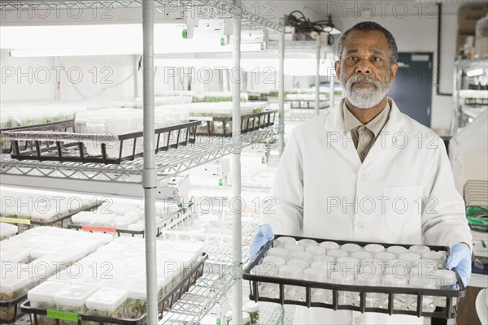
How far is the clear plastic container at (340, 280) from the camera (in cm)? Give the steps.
Opposite edges: (341, 271), (341, 304)
Real span ~ 10.4 cm
Span in pixels = 304 - 271 = 33 px
Focal length ~ 510 px
Depth = focal length * real span / span in pixels = 510 * 10.4 / 33 = 160.7 cm
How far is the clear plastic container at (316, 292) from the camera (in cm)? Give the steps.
Opposite edges: (313, 267), (322, 303)
Real span ~ 11.9 cm
Span in pixels = sqrt((322 - 313)**2 + (303 - 267)**2) = 37 px
Depth = focal length * real span / span in pixels = 510 * 11.9 / 37 = 164.0 cm
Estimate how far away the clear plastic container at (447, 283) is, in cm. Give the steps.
Opposite edges: (444, 269), (444, 307)
Real span ~ 11.4 cm
Span in pixels = 307 - 269 = 38 px
Depth = focal length * real span / span in pixels = 510 * 11.4 / 38 = 153.0 cm
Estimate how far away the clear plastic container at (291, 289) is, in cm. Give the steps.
Opposite edges: (291, 265), (291, 299)
Real span ~ 11.2 cm
Span in pixels = 299 - 265 = 34 px
Depth = focal length * real span / span in pixels = 510 * 11.2 / 34 = 168.0 cm
